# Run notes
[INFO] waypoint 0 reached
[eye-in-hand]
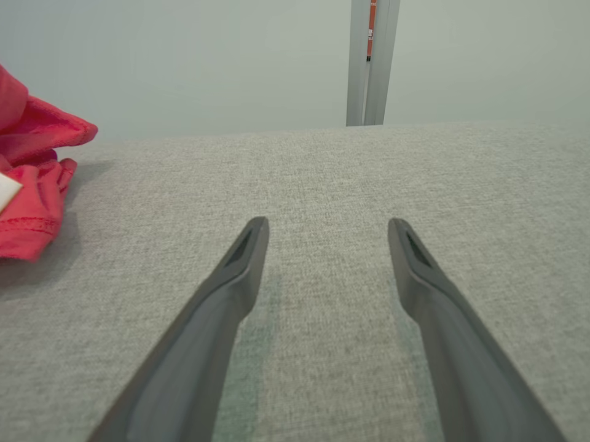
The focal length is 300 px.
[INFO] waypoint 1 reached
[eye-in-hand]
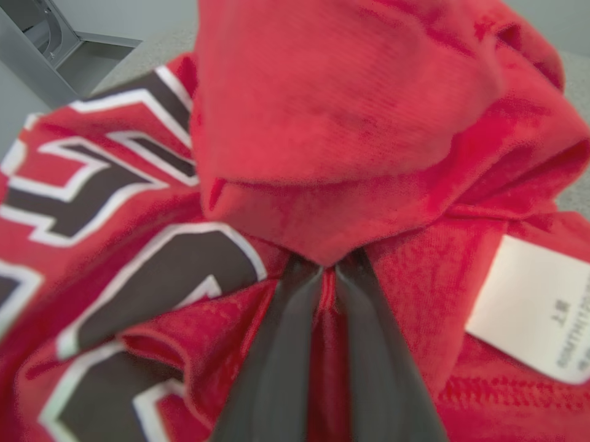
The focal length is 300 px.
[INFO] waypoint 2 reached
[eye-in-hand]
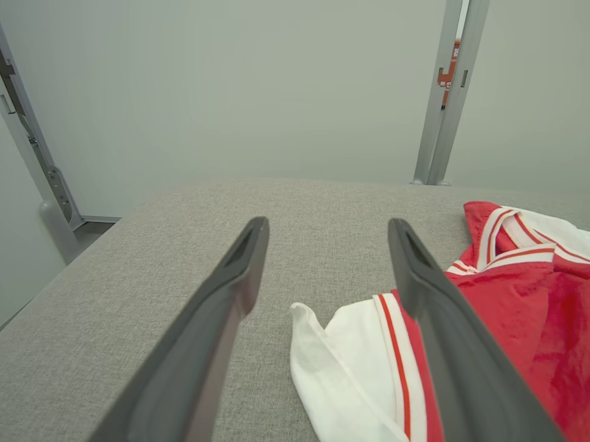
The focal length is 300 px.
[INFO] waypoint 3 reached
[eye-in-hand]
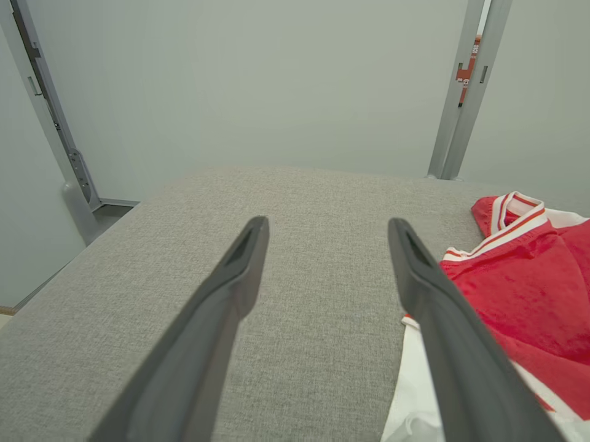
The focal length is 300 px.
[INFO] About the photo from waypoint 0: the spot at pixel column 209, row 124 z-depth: 54.1 centimeters
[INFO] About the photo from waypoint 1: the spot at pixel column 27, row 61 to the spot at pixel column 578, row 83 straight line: 58.7 centimeters
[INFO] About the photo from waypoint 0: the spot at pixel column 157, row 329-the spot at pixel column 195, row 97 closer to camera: the spot at pixel column 157, row 329
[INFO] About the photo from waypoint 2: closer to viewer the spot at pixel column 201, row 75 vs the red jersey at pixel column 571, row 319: the red jersey at pixel column 571, row 319
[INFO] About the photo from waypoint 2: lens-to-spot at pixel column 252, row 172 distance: 77.3 centimeters
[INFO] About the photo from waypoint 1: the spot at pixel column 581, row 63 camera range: 14.3 centimeters
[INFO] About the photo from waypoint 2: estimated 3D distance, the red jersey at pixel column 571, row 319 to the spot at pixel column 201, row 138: 74.3 centimeters
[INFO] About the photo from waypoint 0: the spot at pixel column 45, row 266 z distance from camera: 13.1 centimeters
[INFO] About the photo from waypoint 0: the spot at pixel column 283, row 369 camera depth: 9.2 centimeters
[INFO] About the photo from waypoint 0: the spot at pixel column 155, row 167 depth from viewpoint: 20.0 centimeters
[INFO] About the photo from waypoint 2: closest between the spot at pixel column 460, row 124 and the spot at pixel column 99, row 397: the spot at pixel column 99, row 397
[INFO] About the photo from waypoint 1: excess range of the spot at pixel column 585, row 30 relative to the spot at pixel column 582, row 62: 19.4 centimeters
